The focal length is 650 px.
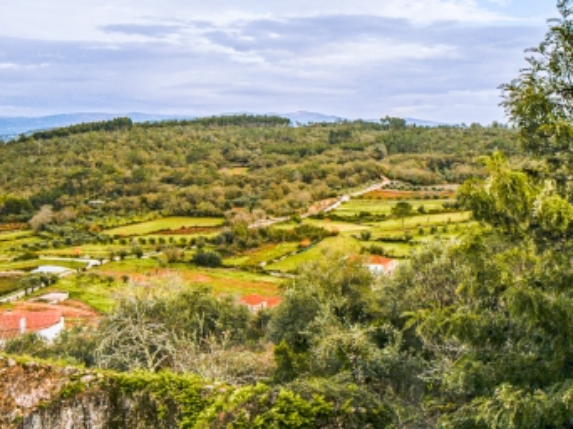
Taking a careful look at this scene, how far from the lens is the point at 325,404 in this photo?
12217 mm

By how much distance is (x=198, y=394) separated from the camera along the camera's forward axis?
13.7 metres

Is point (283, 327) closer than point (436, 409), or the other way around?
point (436, 409)

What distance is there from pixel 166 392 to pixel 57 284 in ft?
135

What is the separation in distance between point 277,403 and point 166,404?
3.08m

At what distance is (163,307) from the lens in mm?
34275

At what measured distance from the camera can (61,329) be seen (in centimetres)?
3823

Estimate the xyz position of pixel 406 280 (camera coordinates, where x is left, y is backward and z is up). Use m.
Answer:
(-5.71, -30.51, -3.12)

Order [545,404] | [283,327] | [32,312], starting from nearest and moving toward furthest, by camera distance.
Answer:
[545,404] < [283,327] < [32,312]

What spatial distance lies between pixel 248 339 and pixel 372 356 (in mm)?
13134

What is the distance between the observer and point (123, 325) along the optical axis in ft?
104

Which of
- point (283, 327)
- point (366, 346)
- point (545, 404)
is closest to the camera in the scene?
point (545, 404)

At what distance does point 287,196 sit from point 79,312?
39758mm

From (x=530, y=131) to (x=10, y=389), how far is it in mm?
11055

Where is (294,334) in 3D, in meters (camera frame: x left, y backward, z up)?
(-0.49, -30.87, -5.51)

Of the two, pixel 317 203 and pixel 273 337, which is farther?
pixel 317 203

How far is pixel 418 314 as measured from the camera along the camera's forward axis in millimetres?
10012

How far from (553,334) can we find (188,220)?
6972 centimetres

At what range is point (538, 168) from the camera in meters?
9.43

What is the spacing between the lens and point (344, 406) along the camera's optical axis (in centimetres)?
1251

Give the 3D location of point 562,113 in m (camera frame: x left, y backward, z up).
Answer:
(-4.02, -8.97, 1.47)

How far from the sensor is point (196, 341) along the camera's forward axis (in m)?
32.8
